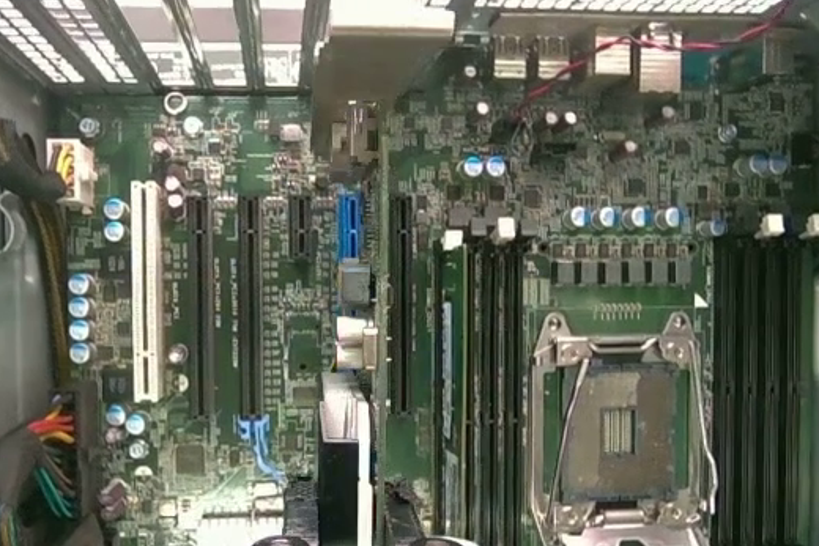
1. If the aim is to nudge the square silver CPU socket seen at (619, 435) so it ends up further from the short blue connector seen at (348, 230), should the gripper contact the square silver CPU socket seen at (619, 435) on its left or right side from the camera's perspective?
left
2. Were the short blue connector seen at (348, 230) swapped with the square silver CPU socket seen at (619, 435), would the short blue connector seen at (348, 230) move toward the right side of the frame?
yes
